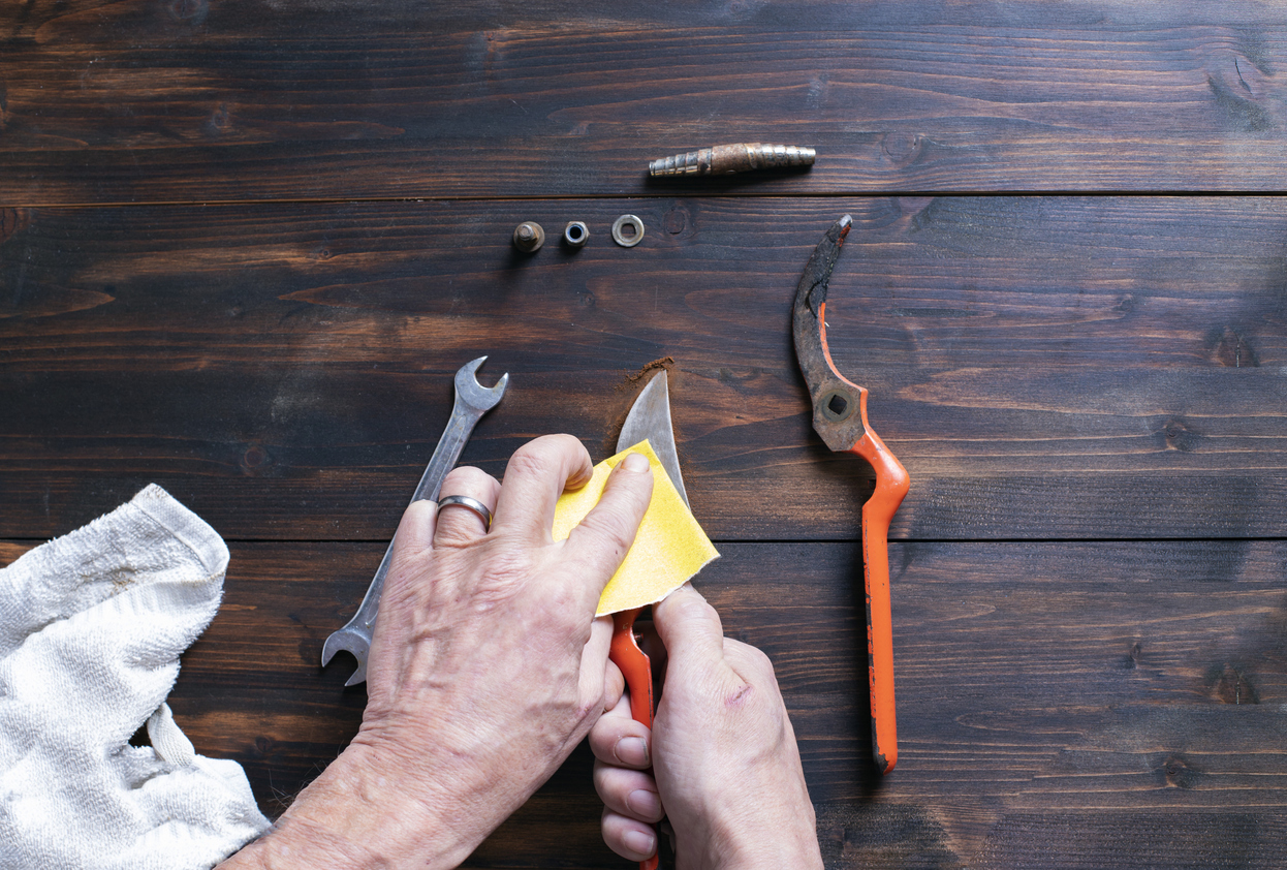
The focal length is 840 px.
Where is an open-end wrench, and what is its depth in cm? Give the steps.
Location: (425, 491)
Opposite edges: (345, 684), (484, 356)
Size in pixels = √((484 - 345)² + (684 - 356)²) = 356 px
Real size ≈ 14.5 cm
Depth = focal length · real size / size in pixels = 840 · 14.5 / 356 = 34.2 cm
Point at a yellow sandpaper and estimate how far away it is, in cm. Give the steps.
Location: (653, 542)
Opposite edges: (595, 466), (678, 587)
Size in pixels = √((678 - 595)² + (587 - 466)²) = 147 px
Real size ≈ 5.4 cm
Depth = focal length · real size / size in pixels = 840 · 5.4 / 147 = 30.9 cm
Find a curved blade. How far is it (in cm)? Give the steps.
Location: (817, 354)
Opposite edges: (827, 230), (836, 449)
Size in pixels = √((836 - 827)² + (449 - 230)²) = 219 px
Real size ≈ 8.8 cm
Depth = focal length · real size / size in pixels = 840 · 8.8 / 219 = 33.8 cm
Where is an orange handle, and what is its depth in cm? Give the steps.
Location: (879, 593)
Opposite edges: (879, 436), (882, 771)
Size in pixels = √((882 - 879)² + (771 - 436)²) = 335 px
Real size ≈ 13.1 cm
Depth = focal length · real size / size in pixels = 840 · 13.1 / 335 = 32.8 cm
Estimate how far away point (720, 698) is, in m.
0.29
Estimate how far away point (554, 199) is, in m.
0.35
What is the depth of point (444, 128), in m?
0.36
